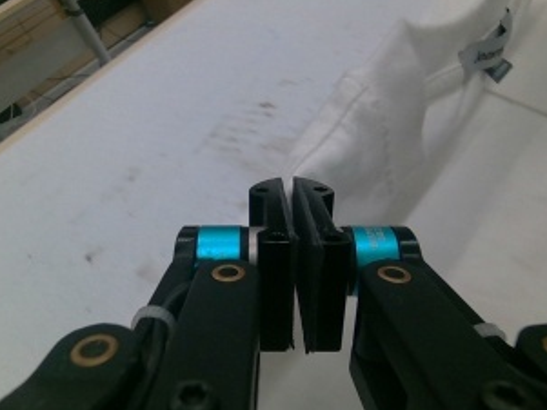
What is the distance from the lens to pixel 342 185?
172 millimetres

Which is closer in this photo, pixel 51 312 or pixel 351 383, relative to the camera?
pixel 351 383

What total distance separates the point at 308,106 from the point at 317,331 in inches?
9.66

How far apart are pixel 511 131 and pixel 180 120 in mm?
252

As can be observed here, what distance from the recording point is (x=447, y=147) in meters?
0.243

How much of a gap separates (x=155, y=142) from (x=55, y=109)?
19.7 cm

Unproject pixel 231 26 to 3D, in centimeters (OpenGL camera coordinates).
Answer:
(-5.0, 21.0, -46.2)

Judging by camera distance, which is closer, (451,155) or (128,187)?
(451,155)

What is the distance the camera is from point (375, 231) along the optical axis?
93mm

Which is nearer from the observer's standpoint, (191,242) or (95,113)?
(191,242)

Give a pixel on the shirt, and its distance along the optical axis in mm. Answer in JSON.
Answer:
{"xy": [522, 173], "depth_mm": 216}

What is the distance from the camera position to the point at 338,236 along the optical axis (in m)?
0.087

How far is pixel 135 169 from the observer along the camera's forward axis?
0.321m

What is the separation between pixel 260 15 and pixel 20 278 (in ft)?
1.218

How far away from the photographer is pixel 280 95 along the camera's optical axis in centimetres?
33.2

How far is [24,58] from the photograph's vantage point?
5.177 ft

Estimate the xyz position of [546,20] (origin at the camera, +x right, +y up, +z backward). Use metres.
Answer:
(0.200, 0.136, -0.300)

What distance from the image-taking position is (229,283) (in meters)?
0.071
